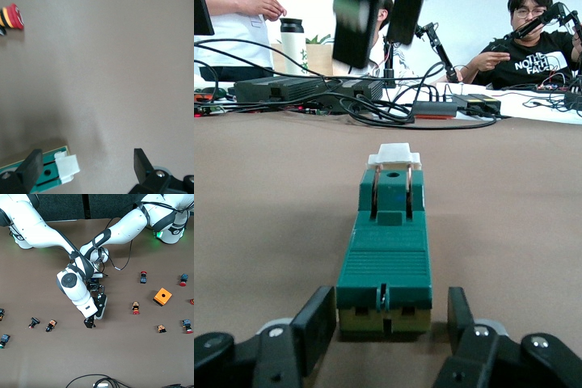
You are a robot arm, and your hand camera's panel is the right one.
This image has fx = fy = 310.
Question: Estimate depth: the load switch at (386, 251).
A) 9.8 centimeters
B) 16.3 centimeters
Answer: B) 16.3 centimeters

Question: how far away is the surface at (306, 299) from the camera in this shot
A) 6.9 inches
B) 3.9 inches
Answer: A) 6.9 inches

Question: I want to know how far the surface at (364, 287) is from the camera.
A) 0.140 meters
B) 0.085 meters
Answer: A) 0.140 meters

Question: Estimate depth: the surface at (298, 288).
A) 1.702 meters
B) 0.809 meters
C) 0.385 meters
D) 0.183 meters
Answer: D) 0.183 meters

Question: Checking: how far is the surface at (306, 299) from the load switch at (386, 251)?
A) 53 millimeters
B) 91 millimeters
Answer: A) 53 millimeters

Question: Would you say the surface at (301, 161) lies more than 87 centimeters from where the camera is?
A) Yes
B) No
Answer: B) No

